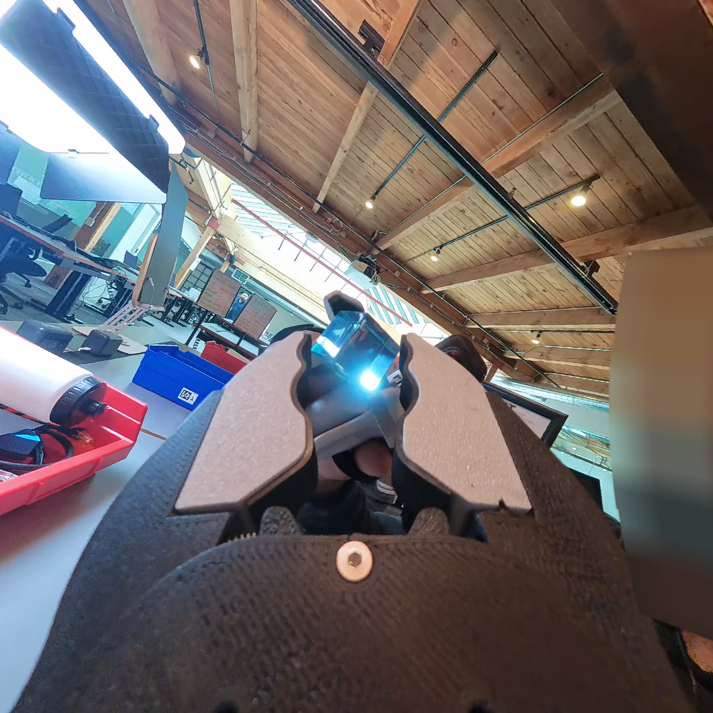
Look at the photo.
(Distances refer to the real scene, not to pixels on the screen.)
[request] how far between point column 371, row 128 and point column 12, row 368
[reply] I get 3.819 m.
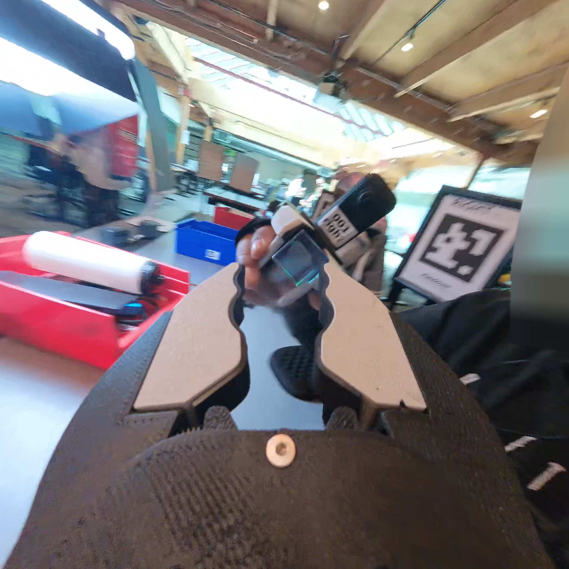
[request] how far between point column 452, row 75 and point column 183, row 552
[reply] I get 5.714 m.
